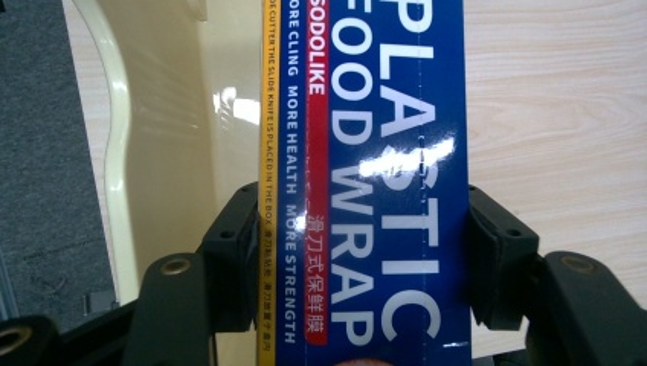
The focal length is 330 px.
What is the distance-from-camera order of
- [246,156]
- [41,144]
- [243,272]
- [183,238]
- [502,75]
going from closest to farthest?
[243,272], [183,238], [246,156], [502,75], [41,144]

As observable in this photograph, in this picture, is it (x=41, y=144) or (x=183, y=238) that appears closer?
(x=183, y=238)

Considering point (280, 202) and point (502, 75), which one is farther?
point (502, 75)

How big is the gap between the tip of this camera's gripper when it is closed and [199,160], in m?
0.190

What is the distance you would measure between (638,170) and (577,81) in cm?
12.2

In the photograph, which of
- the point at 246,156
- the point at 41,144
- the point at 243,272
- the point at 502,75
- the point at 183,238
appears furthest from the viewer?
the point at 41,144

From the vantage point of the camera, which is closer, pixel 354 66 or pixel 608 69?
pixel 354 66

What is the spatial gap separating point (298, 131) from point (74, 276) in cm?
128.1

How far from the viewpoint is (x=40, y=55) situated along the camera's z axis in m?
0.989

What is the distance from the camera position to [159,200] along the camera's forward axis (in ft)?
0.625

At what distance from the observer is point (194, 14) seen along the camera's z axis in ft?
0.933

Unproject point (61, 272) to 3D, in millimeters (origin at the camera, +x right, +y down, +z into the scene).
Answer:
(-830, 282, 1041)

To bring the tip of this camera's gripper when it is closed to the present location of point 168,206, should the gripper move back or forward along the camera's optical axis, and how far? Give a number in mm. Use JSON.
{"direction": "forward", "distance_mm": 89}

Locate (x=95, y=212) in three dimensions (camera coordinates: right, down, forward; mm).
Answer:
(-721, 93, 1037)

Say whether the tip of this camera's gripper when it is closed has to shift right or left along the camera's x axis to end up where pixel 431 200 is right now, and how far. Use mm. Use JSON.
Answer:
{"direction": "right", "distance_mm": 18}

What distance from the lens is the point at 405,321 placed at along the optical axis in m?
0.082

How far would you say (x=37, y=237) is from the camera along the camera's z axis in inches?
40.34

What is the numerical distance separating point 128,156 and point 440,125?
148 mm

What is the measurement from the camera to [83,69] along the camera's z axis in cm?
29.5

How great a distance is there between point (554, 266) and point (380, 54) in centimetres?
6.4

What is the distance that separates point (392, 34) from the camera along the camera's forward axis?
8.9cm

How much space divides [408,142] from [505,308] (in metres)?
0.046

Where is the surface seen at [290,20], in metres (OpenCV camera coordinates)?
(-0.009, -0.043, 0.087)

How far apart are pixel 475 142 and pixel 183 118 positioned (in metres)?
0.274

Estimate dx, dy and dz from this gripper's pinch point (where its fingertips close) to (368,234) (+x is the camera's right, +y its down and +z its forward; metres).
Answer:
(0.002, 0.005, -0.030)

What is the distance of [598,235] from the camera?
1.184 feet

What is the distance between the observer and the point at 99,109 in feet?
0.982
